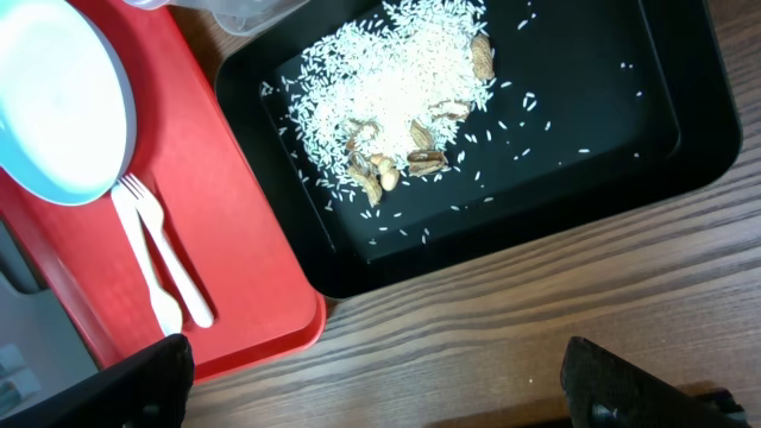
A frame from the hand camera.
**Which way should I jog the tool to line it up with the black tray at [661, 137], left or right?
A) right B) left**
A) right

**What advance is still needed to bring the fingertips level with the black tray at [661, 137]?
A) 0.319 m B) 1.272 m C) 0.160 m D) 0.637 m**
C) 0.160 m

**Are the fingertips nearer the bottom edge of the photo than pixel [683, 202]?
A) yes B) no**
A) yes

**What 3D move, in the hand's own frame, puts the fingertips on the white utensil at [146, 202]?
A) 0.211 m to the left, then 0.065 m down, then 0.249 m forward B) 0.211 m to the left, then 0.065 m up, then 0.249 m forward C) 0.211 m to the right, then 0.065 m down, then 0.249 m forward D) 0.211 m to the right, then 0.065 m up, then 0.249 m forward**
A) 0.211 m to the left, then 0.065 m down, then 0.249 m forward

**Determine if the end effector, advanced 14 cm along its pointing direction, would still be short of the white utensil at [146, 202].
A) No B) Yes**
B) Yes

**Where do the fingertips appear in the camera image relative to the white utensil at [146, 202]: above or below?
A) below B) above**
A) below

